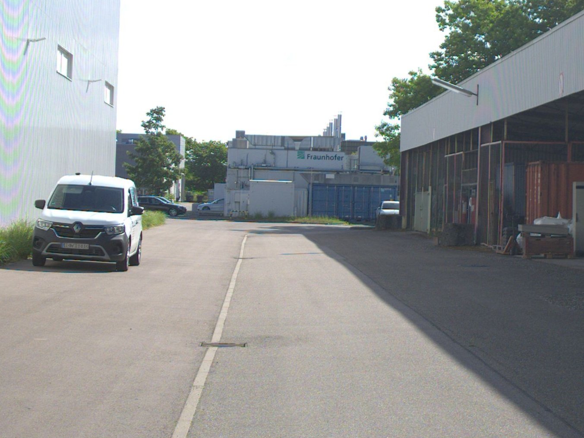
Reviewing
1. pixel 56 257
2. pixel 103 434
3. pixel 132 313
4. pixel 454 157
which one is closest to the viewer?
pixel 103 434

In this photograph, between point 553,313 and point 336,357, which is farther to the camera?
point 553,313

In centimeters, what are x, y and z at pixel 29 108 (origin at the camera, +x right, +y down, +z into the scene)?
(-778, -325, 4379)

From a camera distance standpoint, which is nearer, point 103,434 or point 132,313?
point 103,434

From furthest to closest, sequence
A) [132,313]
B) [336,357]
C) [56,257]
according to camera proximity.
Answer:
[56,257] → [132,313] → [336,357]

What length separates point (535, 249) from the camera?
4018cm

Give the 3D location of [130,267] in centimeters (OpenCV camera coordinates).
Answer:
(-306, 92, 2804)

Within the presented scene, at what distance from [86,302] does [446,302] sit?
17.5ft

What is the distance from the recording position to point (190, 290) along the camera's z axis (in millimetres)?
23821

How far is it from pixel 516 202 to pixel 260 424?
34.6 meters

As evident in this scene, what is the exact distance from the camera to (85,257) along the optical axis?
27.9 metres

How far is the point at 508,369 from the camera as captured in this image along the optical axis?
13232 mm

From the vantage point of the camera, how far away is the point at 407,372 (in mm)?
13088

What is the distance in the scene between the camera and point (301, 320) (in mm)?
18685

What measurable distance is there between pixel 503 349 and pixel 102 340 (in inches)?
163

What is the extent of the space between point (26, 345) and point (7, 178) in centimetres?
2653

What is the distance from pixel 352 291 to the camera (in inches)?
949

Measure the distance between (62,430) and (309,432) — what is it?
63.2 inches

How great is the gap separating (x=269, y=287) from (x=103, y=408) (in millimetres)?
14801

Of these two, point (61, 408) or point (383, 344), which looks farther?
point (383, 344)

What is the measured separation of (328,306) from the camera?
20.8 m

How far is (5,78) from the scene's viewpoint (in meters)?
39.7

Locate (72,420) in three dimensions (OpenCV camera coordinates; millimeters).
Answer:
(-1472, 1340, 9908)
